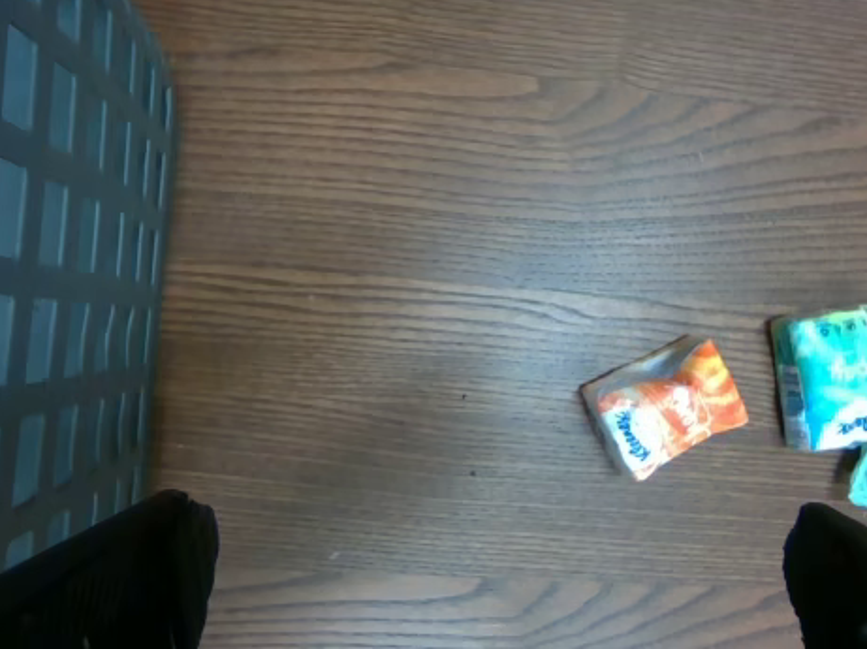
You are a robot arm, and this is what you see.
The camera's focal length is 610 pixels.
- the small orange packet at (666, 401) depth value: 31.6 cm
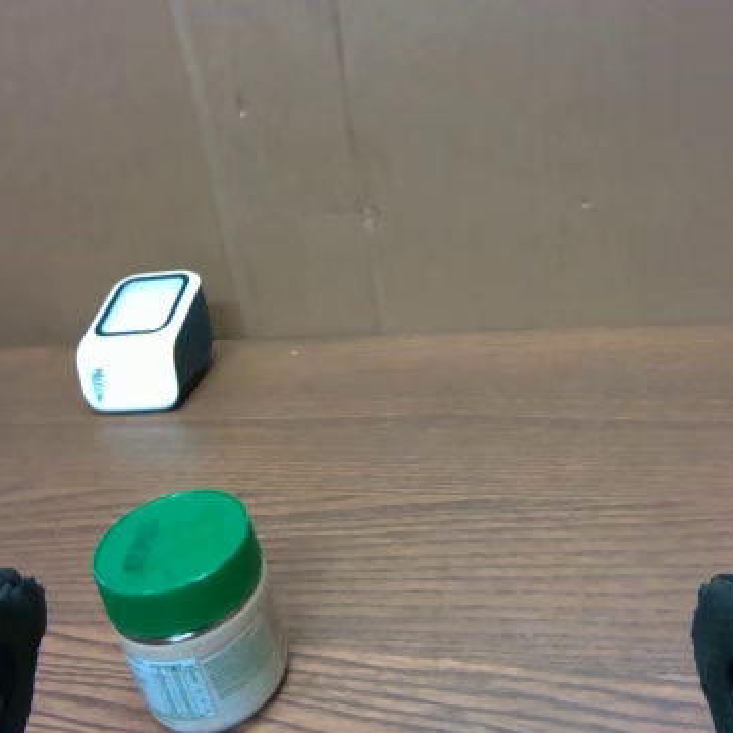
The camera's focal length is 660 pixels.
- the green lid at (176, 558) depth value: 26.4 cm
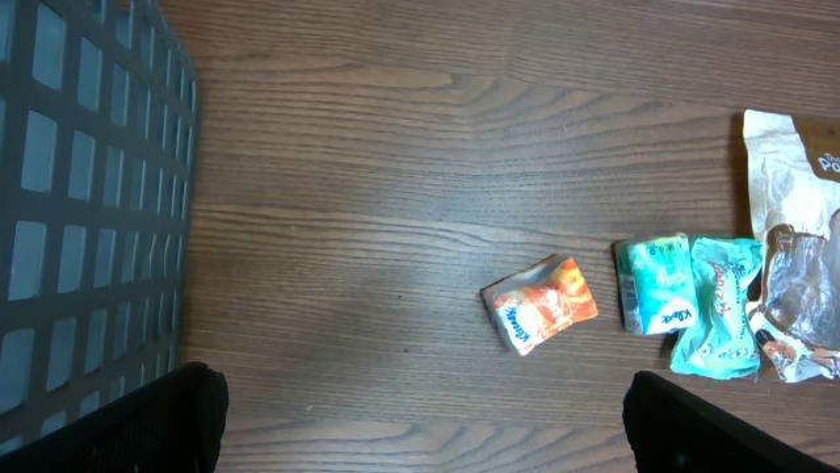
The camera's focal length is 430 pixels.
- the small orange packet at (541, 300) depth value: 31.7 cm
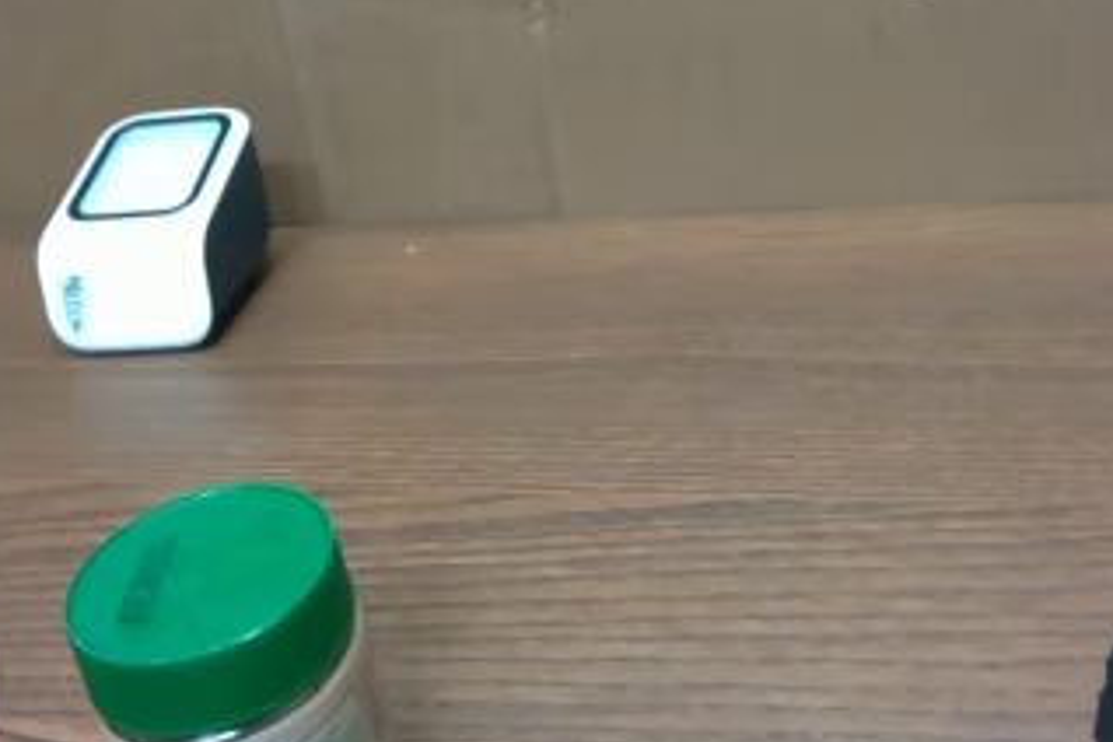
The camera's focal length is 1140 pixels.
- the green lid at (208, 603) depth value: 26.3 cm
